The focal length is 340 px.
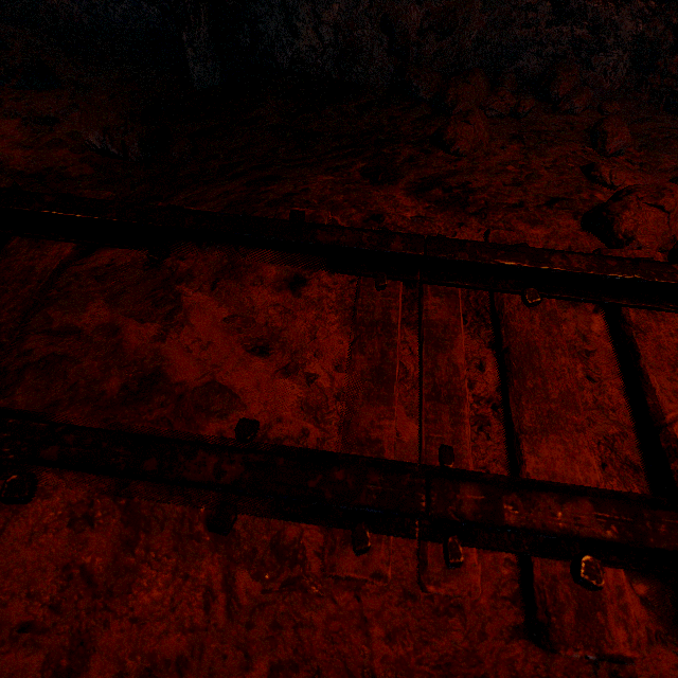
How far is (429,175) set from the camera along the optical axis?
1.53 m

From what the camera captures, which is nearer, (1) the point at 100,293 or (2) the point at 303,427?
(2) the point at 303,427

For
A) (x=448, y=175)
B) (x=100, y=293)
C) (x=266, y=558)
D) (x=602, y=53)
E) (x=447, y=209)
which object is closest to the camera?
(x=266, y=558)

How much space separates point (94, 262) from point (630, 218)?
186cm

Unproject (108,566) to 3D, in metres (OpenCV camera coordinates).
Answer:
(-0.45, 0.45, 0.67)

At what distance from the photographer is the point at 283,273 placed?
109cm

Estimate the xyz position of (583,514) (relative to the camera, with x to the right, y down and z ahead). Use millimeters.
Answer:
(493, 354, 685)

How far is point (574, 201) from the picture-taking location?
4.85 ft

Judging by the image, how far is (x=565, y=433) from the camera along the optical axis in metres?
0.86

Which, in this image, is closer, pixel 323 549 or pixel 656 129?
pixel 323 549

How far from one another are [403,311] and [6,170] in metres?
2.09

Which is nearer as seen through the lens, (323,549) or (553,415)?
(323,549)

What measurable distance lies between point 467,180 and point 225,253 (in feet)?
3.67

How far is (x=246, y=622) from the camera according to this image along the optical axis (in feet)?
2.12

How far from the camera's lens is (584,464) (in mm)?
824

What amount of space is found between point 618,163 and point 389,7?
62.8 inches

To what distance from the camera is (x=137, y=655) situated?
0.60 meters

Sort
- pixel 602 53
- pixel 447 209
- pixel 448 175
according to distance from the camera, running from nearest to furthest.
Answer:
pixel 447 209 → pixel 448 175 → pixel 602 53

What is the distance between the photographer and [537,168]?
5.29 feet

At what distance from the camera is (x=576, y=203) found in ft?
4.82

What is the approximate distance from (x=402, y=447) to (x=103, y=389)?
30.3 inches

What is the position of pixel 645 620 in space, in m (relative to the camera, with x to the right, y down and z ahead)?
(0.72, 0.66, 0.79)

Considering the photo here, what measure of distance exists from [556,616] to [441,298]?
79 centimetres
